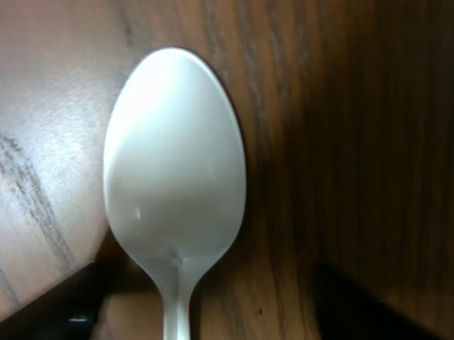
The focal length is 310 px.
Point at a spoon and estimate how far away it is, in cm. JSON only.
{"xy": [175, 159], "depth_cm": 7.9}
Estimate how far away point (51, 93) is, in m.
0.076
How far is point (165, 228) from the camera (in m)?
0.088
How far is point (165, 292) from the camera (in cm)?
9.6
